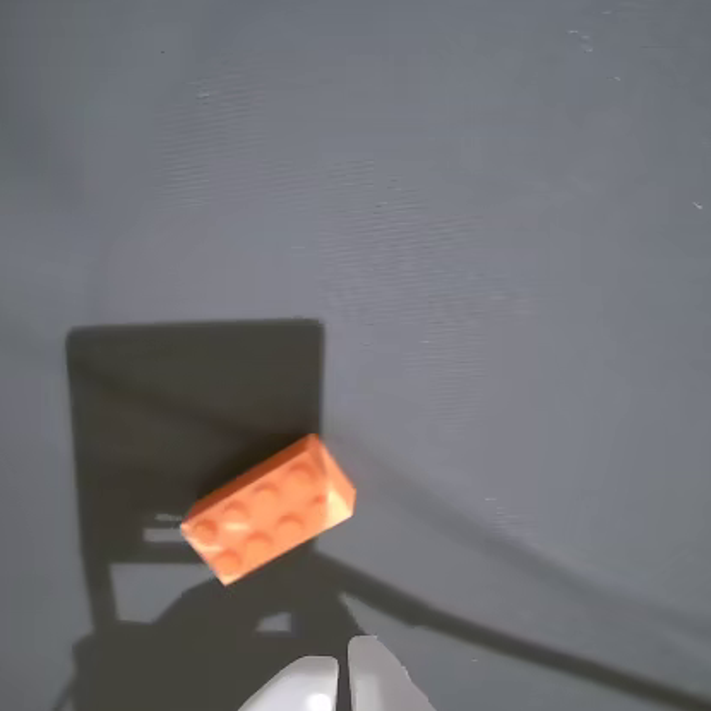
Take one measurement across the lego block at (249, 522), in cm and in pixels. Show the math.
Actual size: about 3.2 cm
Opposite edges: (197, 554), (341, 468)
Size in pixels = sqrt((341 - 197)^2 + (554 - 468)^2) = 168 px
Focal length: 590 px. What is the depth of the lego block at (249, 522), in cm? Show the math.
Distance from the camera = focal length * actual size / size in pixels = 590 * 3.2 / 168 = 11.2 cm
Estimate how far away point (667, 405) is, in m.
0.100
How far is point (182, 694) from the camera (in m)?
0.138
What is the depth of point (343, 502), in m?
0.106
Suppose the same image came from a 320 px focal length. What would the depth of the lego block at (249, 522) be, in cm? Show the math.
Distance from the camera = focal length * actual size / size in pixels = 320 * 3.2 / 168 = 6.1 cm
